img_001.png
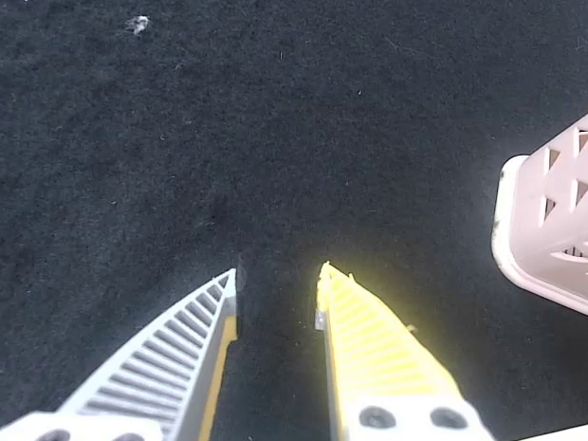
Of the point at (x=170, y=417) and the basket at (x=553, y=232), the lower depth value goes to the point at (x=170, y=417).
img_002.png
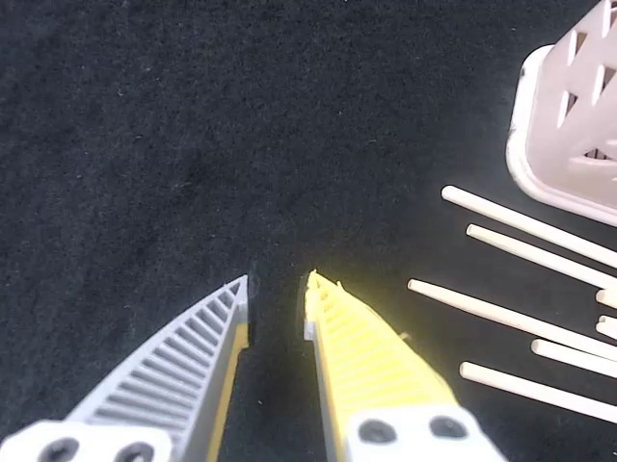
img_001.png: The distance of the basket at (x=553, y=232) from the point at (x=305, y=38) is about 14 centimeters.
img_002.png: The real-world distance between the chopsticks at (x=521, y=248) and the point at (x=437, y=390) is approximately 10 centimeters.
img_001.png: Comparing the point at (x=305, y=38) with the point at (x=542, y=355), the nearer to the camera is the point at (x=542, y=355).
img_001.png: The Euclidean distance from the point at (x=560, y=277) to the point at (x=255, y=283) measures 12 centimeters.
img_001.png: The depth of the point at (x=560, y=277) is 17 centimeters.
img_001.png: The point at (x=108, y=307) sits 15 centimeters from the camera.
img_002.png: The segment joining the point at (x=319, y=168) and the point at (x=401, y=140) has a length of 4 centimeters.
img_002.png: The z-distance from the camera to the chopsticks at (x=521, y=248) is 17 centimeters.
